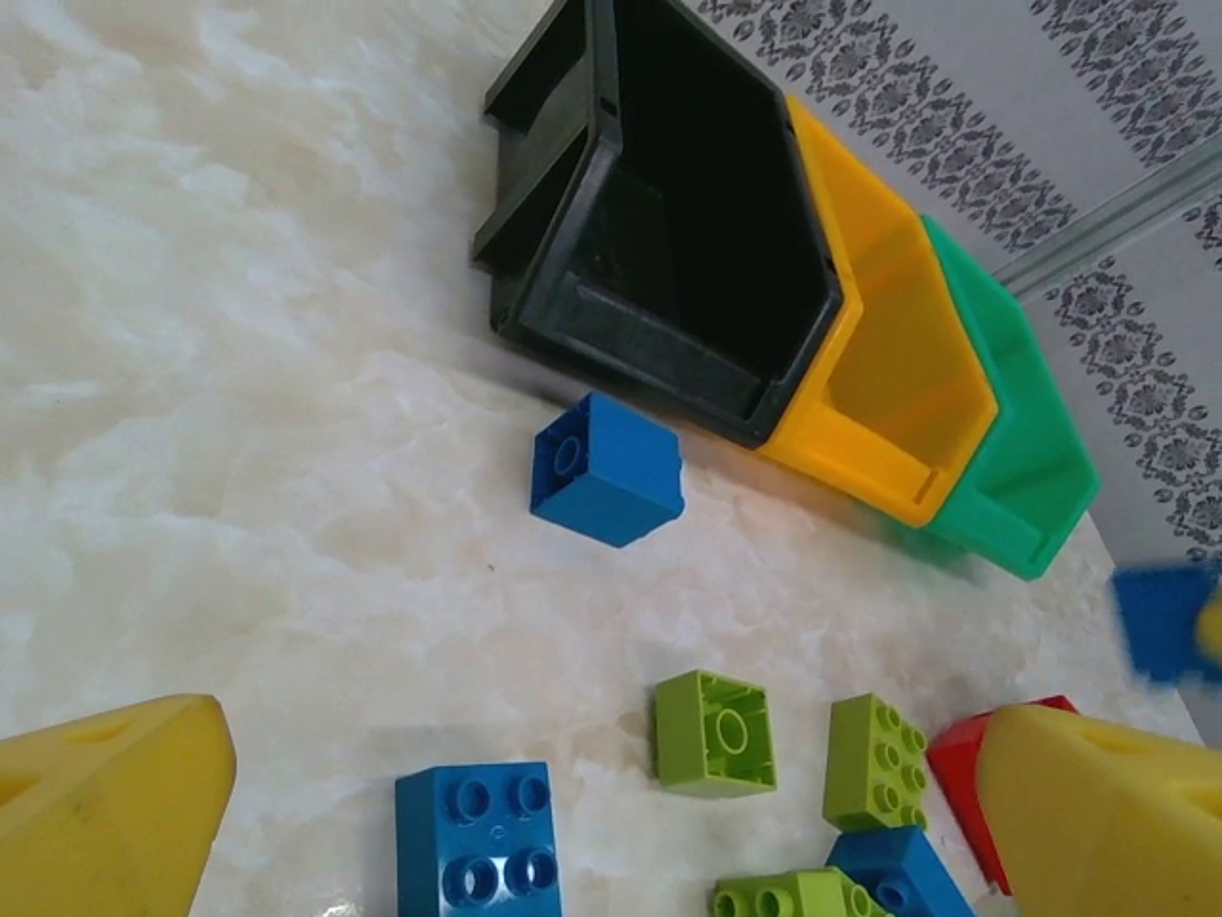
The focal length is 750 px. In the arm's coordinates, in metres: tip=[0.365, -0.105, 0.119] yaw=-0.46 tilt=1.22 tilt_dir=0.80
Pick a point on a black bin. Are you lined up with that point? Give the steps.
Black bin: pixel (688, 230)
Spot straight below the gripper: (287, 853)
Error right in the picture ≈ 0.116 m
Error up in the picture ≈ 0.290 m
Picture right, in the arm's axes = (cos(yaw), sin(yaw)) = (cos(-0.46), sin(-0.46)) = (0.896, -0.444)
Picture up, in the arm's axes = (-sin(yaw), cos(yaw)) = (0.444, 0.896)
Move = error right × picture right + error up × picture up = 0.116 × (0.896, -0.444) + 0.290 × (0.444, 0.896) = (0.233, 0.208) m
Target = tip + move = (0.365, -0.105) + (0.233, 0.208) = (0.598, 0.103) m
Distance to move = √(0.233² + 0.208²) = 0.312 m
Lined up (within 0.02 m)? 0.312 ≥ 0.02, so no
